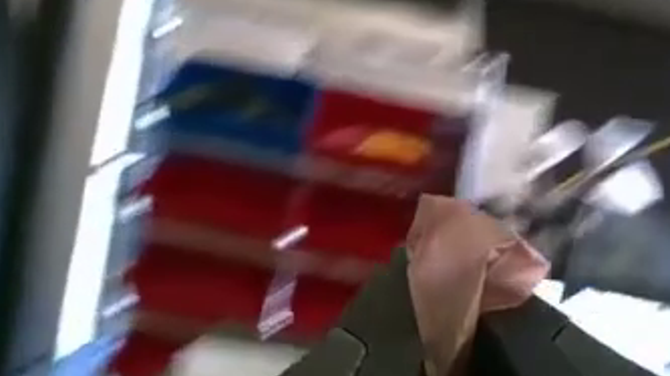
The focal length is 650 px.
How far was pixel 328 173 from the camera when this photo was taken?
247.0cm

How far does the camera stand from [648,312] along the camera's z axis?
3.26 m

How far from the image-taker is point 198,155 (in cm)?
254.7

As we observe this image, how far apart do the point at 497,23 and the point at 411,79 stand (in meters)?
0.97

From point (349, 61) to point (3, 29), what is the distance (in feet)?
4.97

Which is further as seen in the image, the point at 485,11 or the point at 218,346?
the point at 485,11

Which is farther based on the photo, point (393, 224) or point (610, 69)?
point (610, 69)

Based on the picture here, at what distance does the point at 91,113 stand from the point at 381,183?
56.13 inches

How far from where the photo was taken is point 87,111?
300.1 cm

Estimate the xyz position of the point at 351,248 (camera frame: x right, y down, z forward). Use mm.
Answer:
(64, 223, 2446)

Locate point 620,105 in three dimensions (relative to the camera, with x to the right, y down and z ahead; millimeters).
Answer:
(1498, -431, 3301)

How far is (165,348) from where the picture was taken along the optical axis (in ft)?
8.28

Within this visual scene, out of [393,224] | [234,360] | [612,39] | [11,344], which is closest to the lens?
[11,344]

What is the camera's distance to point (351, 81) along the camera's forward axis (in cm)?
269.7

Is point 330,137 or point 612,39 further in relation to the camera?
point 612,39

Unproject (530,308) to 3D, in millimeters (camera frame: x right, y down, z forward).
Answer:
(23, 14, 77)

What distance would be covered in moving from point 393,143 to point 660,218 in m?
1.68

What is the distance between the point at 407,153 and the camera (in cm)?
248.5

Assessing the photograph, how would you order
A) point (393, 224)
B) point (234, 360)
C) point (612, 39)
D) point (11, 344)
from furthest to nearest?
point (612, 39) → point (393, 224) → point (234, 360) → point (11, 344)

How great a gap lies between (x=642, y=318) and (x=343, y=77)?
6.513 ft

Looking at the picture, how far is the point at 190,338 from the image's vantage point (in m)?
2.52

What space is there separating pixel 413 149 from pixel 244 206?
0.68 m

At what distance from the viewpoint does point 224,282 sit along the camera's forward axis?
2513 mm
